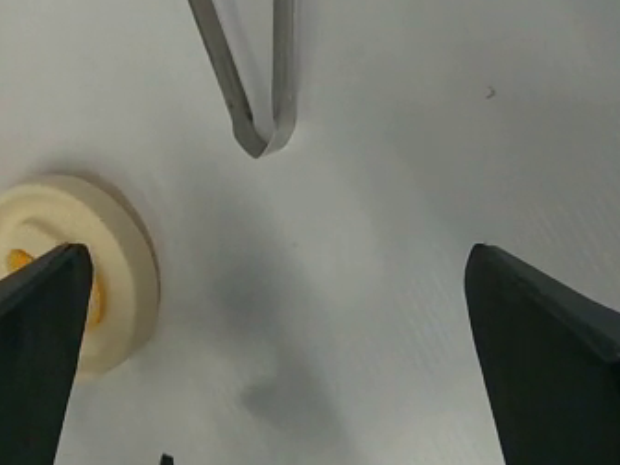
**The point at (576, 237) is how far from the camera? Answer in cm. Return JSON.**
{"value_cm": 30.4}

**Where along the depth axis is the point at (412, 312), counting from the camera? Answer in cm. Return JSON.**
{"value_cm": 33.9}

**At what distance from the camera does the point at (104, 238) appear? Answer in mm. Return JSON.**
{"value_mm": 385}

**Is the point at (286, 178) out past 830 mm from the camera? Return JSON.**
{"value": false}

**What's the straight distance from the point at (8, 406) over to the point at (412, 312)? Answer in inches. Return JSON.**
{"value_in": 9.8}

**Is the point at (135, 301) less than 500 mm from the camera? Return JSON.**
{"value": true}

